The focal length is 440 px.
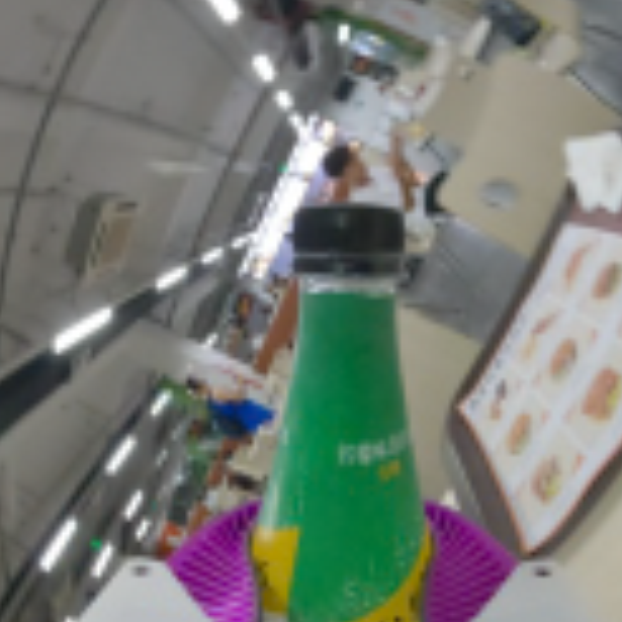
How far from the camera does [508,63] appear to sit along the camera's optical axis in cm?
62.8

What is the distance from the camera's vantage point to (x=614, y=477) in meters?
0.248

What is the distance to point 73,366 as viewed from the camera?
14.021ft

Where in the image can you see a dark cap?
[351,240]

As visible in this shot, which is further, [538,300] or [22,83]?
[22,83]

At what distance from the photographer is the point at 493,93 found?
2.083 ft

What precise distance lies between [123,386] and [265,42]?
6.078 m

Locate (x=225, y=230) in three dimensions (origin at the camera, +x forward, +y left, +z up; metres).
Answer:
(7.845, 1.571, 1.472)

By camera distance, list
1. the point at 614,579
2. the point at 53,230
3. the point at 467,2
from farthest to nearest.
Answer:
1. the point at 467,2
2. the point at 53,230
3. the point at 614,579

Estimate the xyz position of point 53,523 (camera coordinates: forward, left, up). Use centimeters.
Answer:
(504.5, 384.3, -299.9)

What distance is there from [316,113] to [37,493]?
297.14 inches

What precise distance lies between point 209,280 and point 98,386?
2913mm

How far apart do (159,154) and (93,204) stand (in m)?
1.898

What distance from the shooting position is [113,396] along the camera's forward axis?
21.754 feet

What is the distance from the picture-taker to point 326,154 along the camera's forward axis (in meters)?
2.462

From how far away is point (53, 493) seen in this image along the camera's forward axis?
5.380 m

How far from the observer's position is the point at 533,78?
0.618 m

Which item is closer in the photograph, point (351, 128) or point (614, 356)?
point (614, 356)
